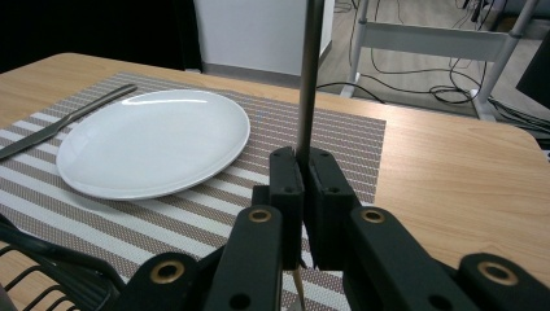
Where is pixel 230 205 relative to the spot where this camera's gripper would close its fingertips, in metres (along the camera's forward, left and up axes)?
(0.143, 0.048, -0.036)

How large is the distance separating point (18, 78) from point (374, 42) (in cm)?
160.2

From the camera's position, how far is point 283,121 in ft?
1.198

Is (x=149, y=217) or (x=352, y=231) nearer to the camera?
(x=352, y=231)

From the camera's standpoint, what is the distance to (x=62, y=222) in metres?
0.240

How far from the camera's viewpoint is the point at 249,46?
1.822 meters

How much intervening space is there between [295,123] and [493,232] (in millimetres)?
227

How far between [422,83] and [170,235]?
1.995m

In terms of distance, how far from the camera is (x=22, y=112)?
1.264 feet

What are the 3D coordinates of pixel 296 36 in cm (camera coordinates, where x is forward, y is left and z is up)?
(169.3, -13.6, 72.0)

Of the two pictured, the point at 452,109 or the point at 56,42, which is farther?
the point at 452,109

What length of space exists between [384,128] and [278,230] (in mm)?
319

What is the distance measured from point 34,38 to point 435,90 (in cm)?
201.1

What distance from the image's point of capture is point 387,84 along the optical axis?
5.993 ft

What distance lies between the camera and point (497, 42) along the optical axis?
1388 mm

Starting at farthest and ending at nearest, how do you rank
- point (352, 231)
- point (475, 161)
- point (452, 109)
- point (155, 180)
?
point (452, 109) > point (475, 161) > point (155, 180) > point (352, 231)

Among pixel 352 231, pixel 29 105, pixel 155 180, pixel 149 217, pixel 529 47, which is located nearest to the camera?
pixel 352 231

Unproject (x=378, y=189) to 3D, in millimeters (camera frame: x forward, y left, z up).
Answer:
(270, -100, -32)

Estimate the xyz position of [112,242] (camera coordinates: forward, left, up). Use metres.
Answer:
(0.225, 0.130, -0.070)

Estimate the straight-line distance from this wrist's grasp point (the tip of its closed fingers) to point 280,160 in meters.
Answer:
0.016

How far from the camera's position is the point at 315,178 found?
8.6 centimetres

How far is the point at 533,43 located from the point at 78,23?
3450 millimetres

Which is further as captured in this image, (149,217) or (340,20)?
(340,20)

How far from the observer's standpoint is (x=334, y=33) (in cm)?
267.3

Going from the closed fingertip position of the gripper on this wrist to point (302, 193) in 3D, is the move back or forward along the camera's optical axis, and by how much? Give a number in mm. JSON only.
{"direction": "back", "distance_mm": 34}

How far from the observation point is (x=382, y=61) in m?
2.132

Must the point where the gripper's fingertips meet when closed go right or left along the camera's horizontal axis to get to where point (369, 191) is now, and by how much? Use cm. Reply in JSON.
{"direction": "right", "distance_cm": 8.2}
